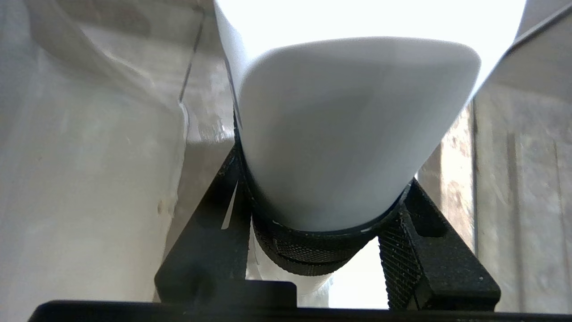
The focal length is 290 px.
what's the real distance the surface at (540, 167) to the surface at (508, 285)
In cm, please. 17.4
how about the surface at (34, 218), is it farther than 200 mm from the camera Yes.
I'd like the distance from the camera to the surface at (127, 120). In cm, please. 33.5
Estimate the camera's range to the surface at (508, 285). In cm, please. 31.5
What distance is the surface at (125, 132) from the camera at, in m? 0.331
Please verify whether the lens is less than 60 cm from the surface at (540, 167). Yes.
